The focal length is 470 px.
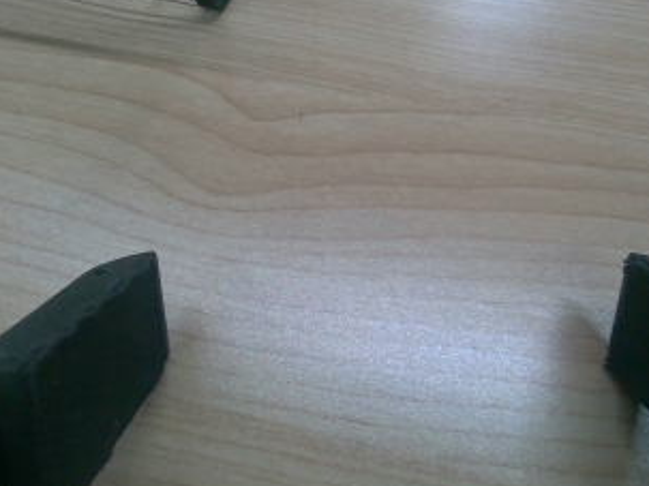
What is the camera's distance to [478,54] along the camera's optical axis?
0.446 feet

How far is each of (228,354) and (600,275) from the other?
8.6cm

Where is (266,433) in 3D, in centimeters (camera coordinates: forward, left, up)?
(9.2, 1.1, -3.8)

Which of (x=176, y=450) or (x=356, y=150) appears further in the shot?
(x=356, y=150)

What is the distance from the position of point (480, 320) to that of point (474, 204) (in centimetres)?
3.0

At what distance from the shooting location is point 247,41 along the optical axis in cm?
14.2

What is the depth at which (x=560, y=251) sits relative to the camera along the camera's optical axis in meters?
0.107

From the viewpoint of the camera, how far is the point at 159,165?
122 millimetres

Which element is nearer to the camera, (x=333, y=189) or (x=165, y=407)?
(x=165, y=407)

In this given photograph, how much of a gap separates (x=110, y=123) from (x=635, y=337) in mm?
133

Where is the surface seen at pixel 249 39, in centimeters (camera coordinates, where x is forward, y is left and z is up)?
(14.2, 2.3, 6.2)

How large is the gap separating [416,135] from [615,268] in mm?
58

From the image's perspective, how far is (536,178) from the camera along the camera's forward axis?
11.6 cm

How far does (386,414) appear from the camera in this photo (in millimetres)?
93

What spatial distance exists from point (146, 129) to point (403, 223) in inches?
2.91

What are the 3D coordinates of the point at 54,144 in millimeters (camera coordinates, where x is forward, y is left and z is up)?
(127, 72, 26)

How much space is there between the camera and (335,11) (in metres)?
0.146

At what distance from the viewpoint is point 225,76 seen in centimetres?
13.6

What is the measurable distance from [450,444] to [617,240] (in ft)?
0.206

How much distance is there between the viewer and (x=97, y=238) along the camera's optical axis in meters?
0.114

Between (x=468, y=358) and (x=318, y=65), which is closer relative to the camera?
(x=468, y=358)
